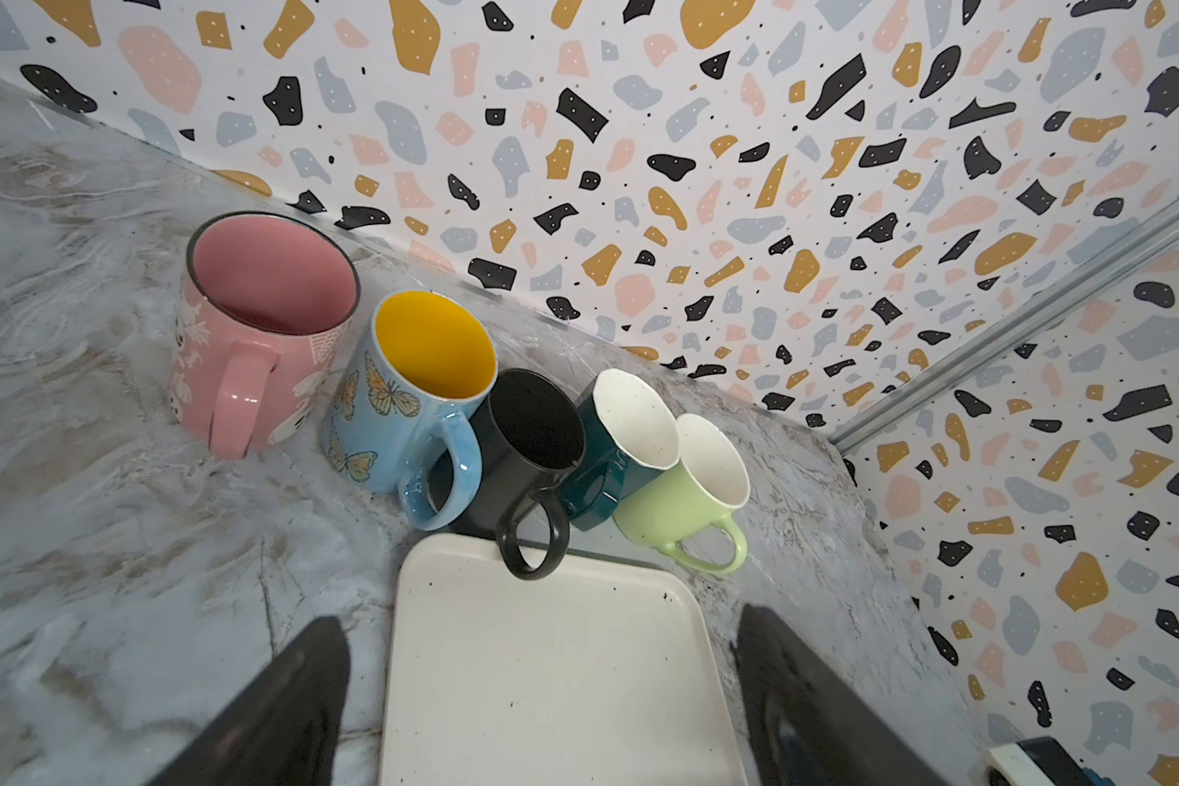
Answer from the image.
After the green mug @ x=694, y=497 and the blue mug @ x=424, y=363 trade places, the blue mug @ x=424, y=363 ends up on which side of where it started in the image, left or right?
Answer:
Right.
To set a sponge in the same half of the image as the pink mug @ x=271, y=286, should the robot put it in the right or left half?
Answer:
Left.
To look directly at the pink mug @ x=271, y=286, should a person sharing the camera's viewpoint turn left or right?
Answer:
Left.
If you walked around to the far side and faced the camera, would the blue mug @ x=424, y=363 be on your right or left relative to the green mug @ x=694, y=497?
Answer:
Right.
